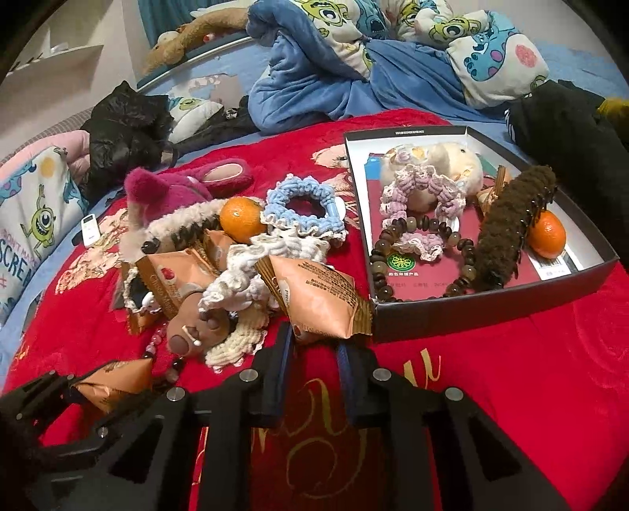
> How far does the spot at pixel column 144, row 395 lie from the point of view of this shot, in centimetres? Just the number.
9.8
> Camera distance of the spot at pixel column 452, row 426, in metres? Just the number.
0.051
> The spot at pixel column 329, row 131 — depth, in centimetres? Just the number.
49.9
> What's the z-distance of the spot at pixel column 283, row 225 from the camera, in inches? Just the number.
6.3
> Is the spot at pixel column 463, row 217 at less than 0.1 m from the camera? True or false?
False
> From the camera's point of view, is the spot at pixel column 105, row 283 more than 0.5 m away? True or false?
False
